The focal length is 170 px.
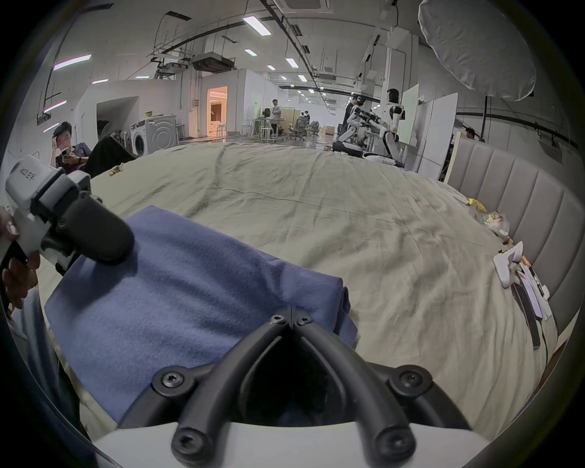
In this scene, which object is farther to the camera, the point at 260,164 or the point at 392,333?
the point at 260,164

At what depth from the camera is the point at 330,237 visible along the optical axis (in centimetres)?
22.2

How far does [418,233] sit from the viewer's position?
0.844 feet

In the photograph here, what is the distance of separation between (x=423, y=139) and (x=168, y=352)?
398.0 cm

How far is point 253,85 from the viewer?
519.8 centimetres

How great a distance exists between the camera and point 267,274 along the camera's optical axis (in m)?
0.132

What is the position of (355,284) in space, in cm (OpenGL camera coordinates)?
(6.2, -5.0, -16.2)

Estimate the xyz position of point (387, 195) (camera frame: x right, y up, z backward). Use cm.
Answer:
(24.2, 10.0, -39.3)

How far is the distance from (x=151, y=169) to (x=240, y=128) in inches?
272.74

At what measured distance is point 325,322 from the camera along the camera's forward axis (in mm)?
112

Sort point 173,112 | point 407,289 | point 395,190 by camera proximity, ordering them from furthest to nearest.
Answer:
point 173,112 > point 395,190 > point 407,289

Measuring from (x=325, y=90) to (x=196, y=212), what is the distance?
25.578ft

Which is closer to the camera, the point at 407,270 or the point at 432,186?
the point at 407,270

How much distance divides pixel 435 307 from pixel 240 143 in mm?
1059

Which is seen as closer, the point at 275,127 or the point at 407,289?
the point at 407,289

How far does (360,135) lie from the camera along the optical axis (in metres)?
3.601

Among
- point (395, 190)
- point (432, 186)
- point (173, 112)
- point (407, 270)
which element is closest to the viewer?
point (407, 270)

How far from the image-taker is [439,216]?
339 mm

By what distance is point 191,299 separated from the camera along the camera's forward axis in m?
0.110

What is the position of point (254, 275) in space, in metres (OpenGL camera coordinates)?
(-0.029, -0.032, -0.129)

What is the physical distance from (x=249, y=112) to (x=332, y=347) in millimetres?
7749

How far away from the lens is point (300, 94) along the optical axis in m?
5.437

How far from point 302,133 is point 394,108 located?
449.0cm
